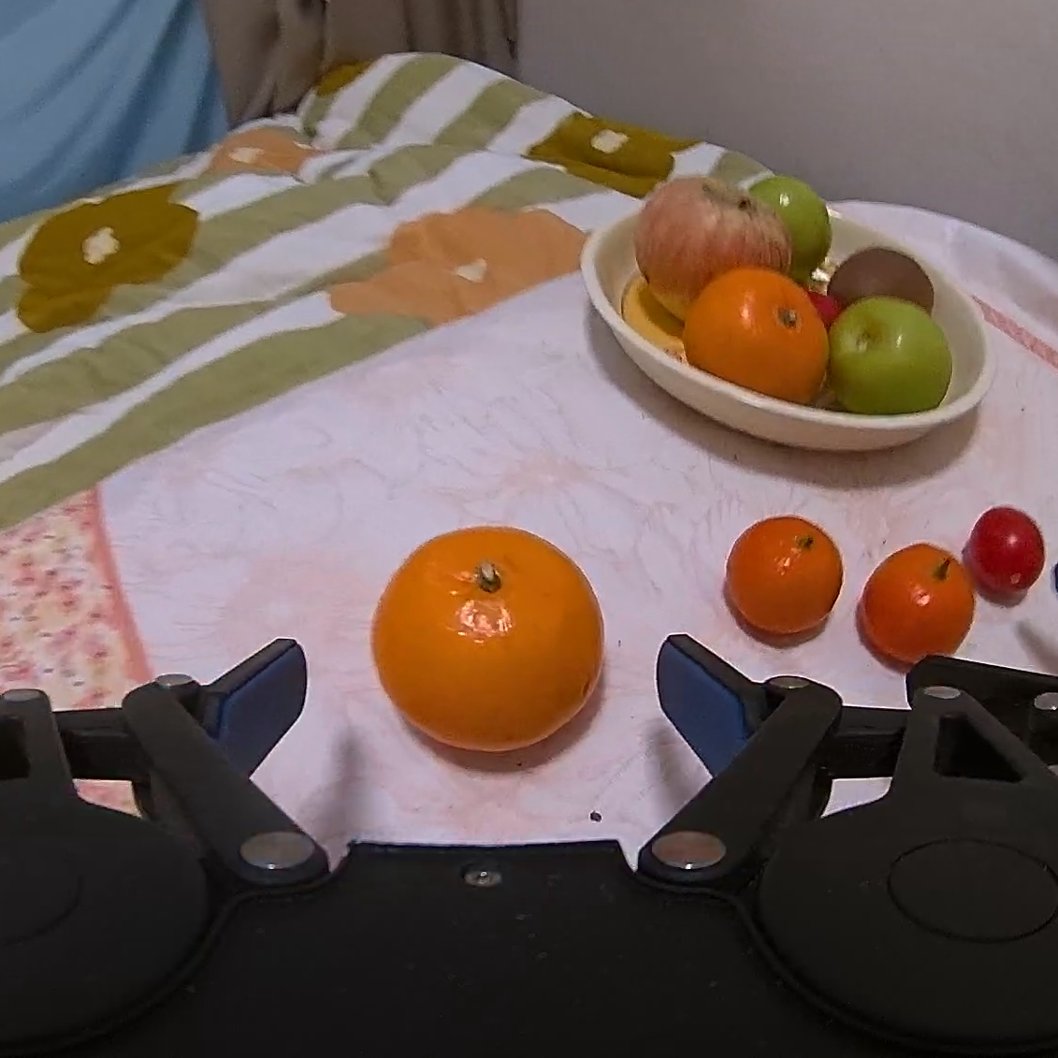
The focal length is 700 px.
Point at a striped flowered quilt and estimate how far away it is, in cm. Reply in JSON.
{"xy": [168, 291], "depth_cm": 69.1}
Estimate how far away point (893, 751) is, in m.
0.086
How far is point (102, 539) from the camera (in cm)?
24.6
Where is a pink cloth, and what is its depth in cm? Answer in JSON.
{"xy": [401, 441], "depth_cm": 27.3}
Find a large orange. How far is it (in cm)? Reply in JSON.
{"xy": [485, 638], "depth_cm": 16.2}
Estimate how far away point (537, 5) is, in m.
1.170
